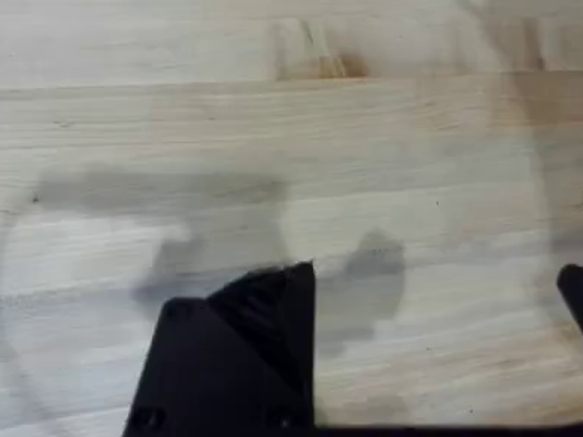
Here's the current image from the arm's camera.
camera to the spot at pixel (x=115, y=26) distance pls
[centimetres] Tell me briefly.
About 39.3 cm.
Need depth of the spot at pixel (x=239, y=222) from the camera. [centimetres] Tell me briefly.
41.2 cm from the camera.
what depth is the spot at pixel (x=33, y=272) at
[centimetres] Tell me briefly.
Close to 38.2 cm.
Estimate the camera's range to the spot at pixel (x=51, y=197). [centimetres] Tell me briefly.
Depth: 38.4 cm.
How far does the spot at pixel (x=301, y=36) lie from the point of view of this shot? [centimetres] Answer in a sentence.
Its depth is about 42.2 cm.
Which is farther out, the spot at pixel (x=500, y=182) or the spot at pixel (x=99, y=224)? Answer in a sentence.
My answer is the spot at pixel (x=500, y=182).
